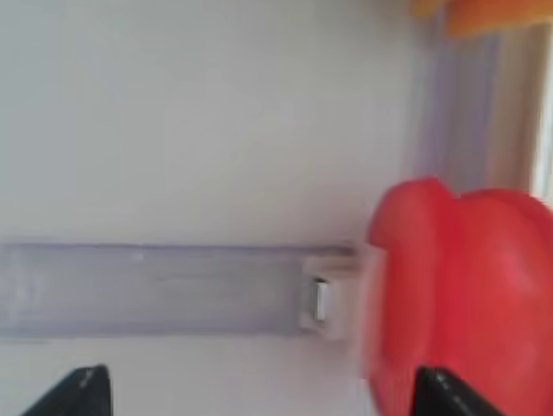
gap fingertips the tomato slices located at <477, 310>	4 in
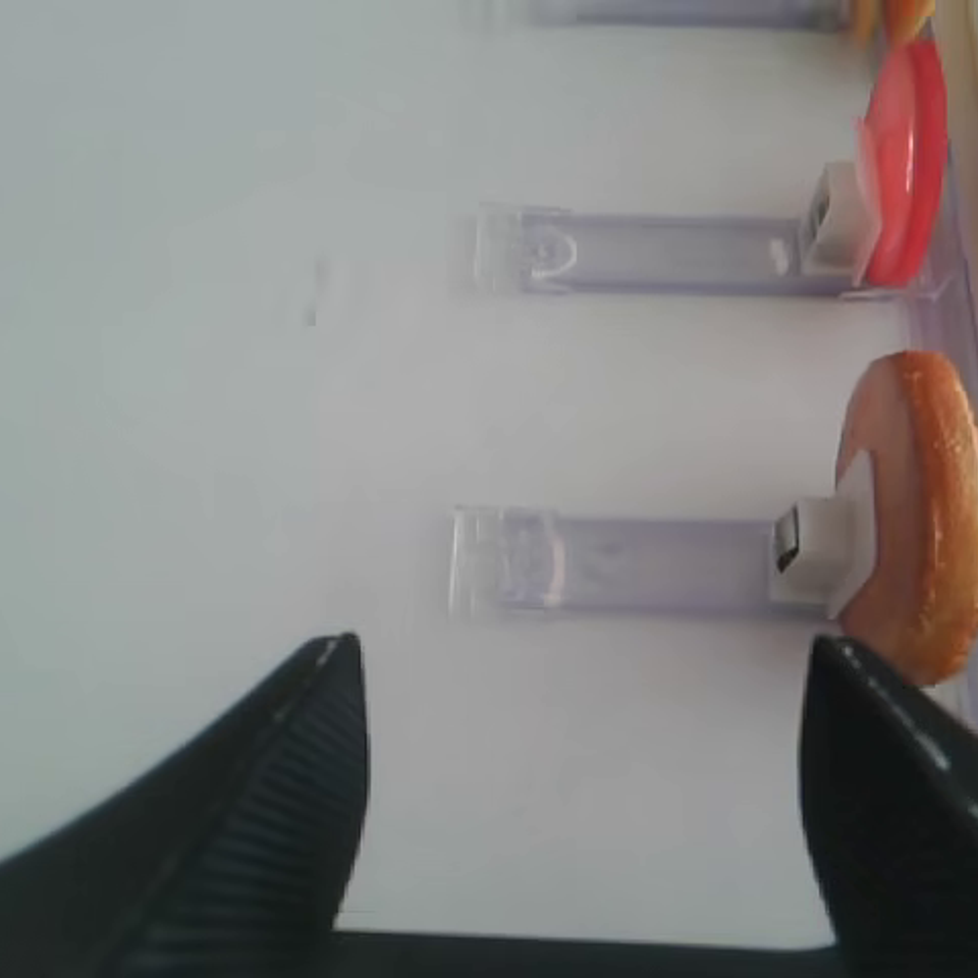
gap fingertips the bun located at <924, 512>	6 in
